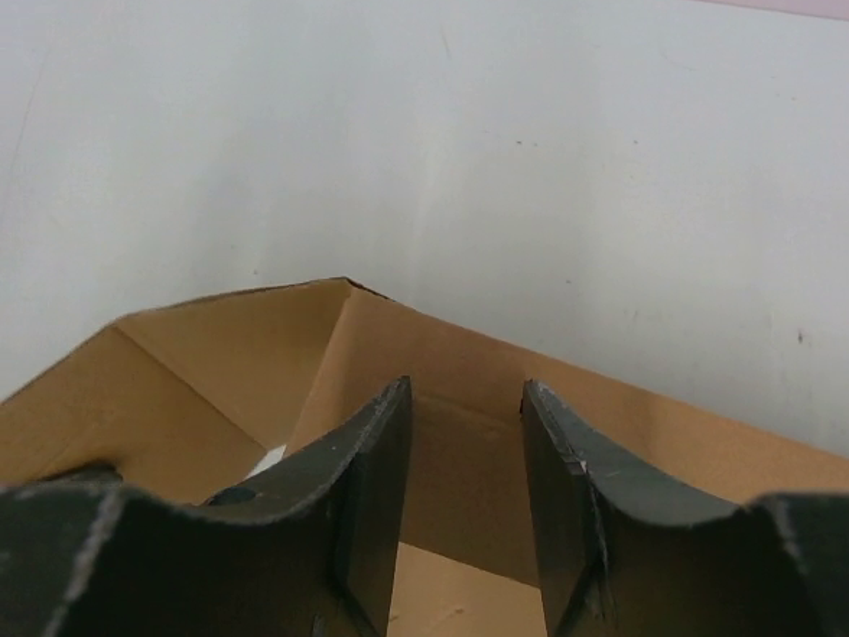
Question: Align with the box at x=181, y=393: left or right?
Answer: Left, judging by the image.

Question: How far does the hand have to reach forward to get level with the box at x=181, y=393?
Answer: It's 2.2 cm.

